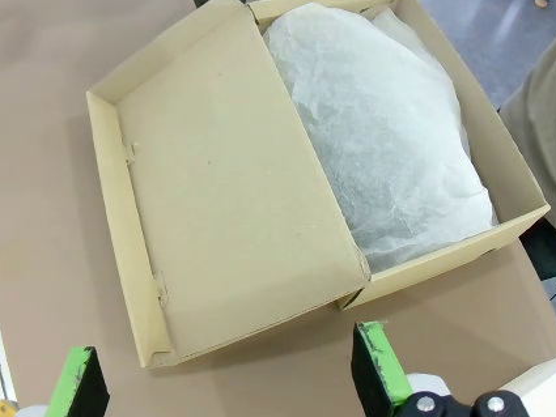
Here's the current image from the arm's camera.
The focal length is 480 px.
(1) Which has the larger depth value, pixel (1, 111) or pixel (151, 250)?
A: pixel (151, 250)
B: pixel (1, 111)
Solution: B
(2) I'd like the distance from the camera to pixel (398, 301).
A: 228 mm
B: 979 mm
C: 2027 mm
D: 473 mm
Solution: D
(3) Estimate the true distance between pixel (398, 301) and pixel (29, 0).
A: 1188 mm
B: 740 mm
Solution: B
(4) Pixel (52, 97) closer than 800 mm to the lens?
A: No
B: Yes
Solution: B
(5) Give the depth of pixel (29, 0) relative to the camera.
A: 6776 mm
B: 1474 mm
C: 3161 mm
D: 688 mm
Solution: D
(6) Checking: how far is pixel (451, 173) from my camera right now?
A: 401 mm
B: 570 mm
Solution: A
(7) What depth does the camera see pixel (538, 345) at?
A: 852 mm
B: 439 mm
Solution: B
